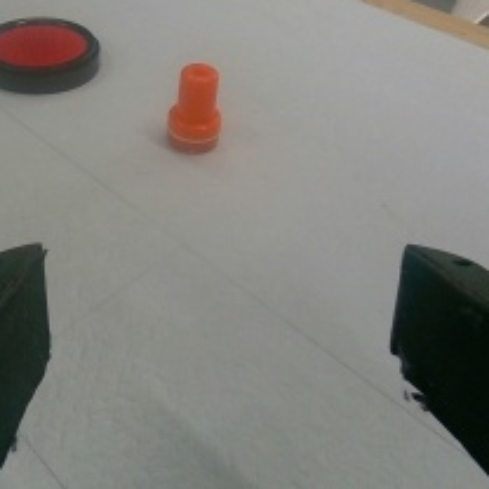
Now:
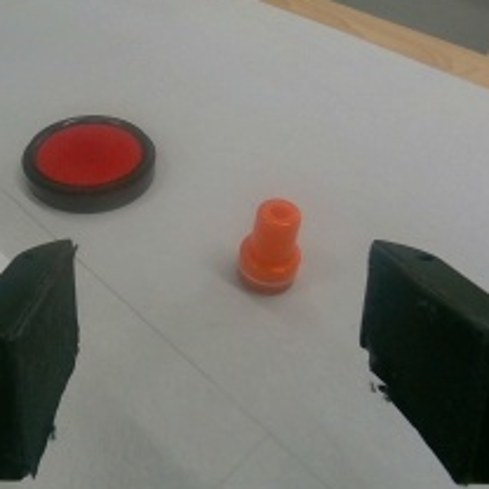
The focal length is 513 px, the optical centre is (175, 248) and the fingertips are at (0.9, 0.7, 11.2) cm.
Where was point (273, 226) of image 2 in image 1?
[194, 83]
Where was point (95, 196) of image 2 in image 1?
[42, 76]
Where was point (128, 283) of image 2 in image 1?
[69, 144]
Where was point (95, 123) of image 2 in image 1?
[44, 24]
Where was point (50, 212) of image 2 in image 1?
[2, 93]
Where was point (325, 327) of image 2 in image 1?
[241, 177]
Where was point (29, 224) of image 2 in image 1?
out of view
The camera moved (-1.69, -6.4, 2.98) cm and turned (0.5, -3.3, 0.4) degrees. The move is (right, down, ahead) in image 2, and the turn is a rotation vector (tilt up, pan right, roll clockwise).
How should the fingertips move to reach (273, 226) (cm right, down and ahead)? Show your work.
Same point in image 1: (194, 83)
Lens distortion: small
With the camera's turn undone = (194, 83) rotated by (-0.5, 3.3, -0.4) degrees = (222, 87)
Parallax in y = 87 - 226 = -139 px
Pixels from centre = 87 - 248 = -161 px
Depth = (focal length · move down - pixels from centre · move ahead) / parallax = (513 · (-6.4) - (-161) · 2.98) / (-139) = (-3283.2 - (-479.78)) / (-139) = -2803.42 / (-139) = 20.2 cm
Right of the camera = (x - centre x) · depth / focal length = (273 - 175) · 20.2 / 513 = 3.9 cm
Down from the camera = (y - centre y) · depth / focal length = (226 - 248) · 20.2 / 513 = -0.9 cm
Offset = (right, down, depth) - fingertips = (3.9, -0.9, 20.2) - (0.9, 0.7, 11.2) = (3.0, -1.6, 9.0) cm
Is that point where the fingertips would close? no
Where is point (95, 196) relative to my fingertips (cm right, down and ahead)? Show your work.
Same point in image 1: (42, 76)
Lens distortion: small
With the camera's turn undone = (42, 76) rotated by (-0.5, 3.3, -0.4) degrees = (72, 84)
Parallax in y = 84 - 196 = -112 px
Pixels from centre = 84 - 248 = -164 px
Depth = (focal length · move down - pixels from centre · move ahead) / parallax = (513 · (-6.4) - (-164) · 2.98) / (-112) = (-3283.2 - (-488.72)) / (-112) = -2794.48 / (-112) = 25.0 cm
Right of the camera = (x - centre x) · depth / focal length = (95 - 175) · 25.0 / 513 = -3.9 cm
Down from the camera = (y - centre y) · depth / focal length = (196 - 248) · 25.0 / 513 = -2.5 cm
Offset = (right, down, depth) - fingertips = (-3.9, -2.5, 25.0) - (0.9, 0.7, 11.2) = (-4.8, -3.2, 13.8) cm
Is that point where the fingertips would close? no
